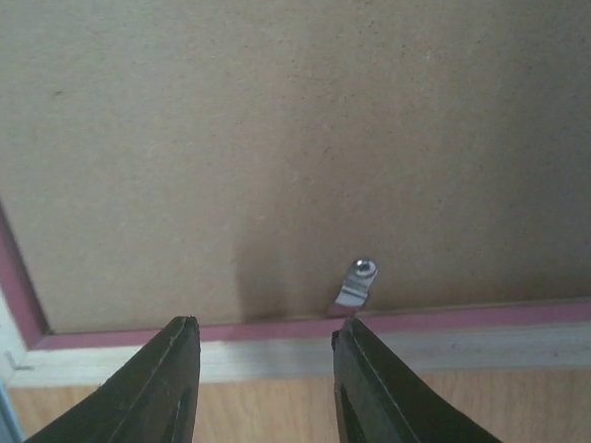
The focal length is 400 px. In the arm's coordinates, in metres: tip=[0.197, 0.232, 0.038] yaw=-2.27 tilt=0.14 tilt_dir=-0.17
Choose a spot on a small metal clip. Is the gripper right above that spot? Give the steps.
Small metal clip: at (358, 284)
Where the gripper would land: (273, 284)
Offset right in the image ≈ 0.024 m
Offset up in the image ≈ 0.002 m
Image right, in the arm's axes = (cos(yaw), sin(yaw)) = (cos(-2.27), sin(-2.27)) = (-0.644, -0.765)
Image up, in the arm's axes = (-sin(yaw), cos(yaw)) = (0.765, -0.644)
Move = offset right * image right + offset up * image up = 0.024 * (-0.644, -0.765) + 0.002 * (0.765, -0.644) = (-0.014, -0.020) m
Target = tip + move = (0.197, 0.232) + (-0.014, -0.020) = (0.183, 0.212) m
Distance to move = sqrt((-0.014)^2 + (-0.020)^2) = 0.024 m
Lined up (within 0.02 m)? 0.024 >= 0.02, so no
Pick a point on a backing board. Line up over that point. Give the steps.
Backing board: at (268, 110)
Where the gripper would land: (273, 284)
Offset right in the image ≈ -0.002 m
Offset up in the image ≈ 0.051 m
Image right, in the arm's axes = (cos(yaw), sin(yaw)) = (cos(-2.27), sin(-2.27)) = (-0.644, -0.765)
Image up, in the arm's axes = (-sin(yaw), cos(yaw)) = (0.765, -0.644)
Move = offset right * image right + offset up * image up = -0.002 * (-0.644, -0.765) + 0.051 * (0.765, -0.644) = (0.040, -0.031) m
Target = tip + move = (0.197, 0.232) + (0.040, -0.031) = (0.237, 0.201) m
Distance to move = sqrt(0.040^2 + (-0.031)^2) = 0.051 m
Lined up already (within 0.02 m)? 0.051 >= 0.02, so no
